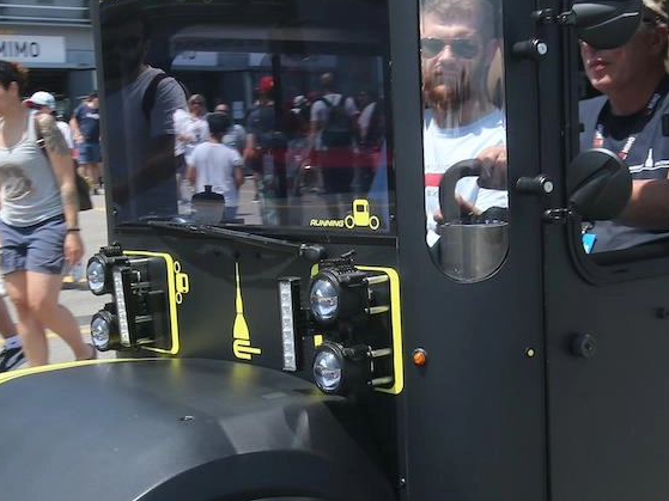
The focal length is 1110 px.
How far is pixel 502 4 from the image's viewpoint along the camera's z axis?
6.75 ft

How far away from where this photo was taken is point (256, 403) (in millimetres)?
2200

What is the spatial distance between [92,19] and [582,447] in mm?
1806

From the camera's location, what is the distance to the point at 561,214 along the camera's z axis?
213cm

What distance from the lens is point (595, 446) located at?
231 cm

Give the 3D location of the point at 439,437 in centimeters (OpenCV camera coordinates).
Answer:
(21, 36, 215)

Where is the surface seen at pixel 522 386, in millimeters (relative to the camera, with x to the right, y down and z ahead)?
(365, 265, 2147)

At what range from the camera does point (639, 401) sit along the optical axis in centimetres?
239

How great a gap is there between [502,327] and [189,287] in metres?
0.98

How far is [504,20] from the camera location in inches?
80.9

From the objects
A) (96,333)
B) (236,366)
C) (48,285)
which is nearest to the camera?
(236,366)

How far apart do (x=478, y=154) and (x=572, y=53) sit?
0.28 m

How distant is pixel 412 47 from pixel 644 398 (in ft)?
3.05

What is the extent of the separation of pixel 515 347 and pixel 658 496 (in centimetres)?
63

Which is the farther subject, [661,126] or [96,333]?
[96,333]

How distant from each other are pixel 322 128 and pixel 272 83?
0.73ft

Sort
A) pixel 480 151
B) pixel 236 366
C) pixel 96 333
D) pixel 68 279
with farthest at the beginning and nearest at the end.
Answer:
pixel 68 279 > pixel 96 333 > pixel 236 366 > pixel 480 151

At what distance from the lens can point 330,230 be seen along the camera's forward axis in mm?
2367

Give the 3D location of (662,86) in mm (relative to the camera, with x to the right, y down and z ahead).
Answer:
(757, -378, 2544)

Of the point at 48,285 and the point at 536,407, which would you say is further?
the point at 48,285

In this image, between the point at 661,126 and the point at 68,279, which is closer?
the point at 661,126

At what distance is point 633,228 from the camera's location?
245cm

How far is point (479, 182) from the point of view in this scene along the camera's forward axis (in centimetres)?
210
